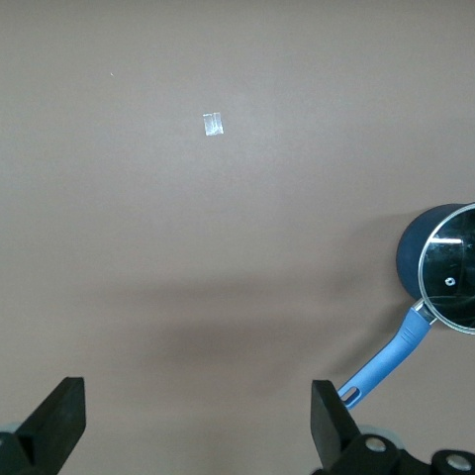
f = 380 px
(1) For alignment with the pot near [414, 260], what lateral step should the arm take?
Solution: right 255 mm
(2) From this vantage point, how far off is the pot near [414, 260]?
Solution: 492 mm
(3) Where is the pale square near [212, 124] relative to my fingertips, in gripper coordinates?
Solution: left 7 mm, up 195 mm, forward 400 mm
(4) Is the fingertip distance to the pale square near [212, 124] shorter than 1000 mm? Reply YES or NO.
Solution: YES
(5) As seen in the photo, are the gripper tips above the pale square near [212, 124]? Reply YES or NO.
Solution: NO
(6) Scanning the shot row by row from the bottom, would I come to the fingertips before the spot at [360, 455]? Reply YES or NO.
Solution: NO
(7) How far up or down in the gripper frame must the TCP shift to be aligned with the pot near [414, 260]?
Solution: up 9 mm
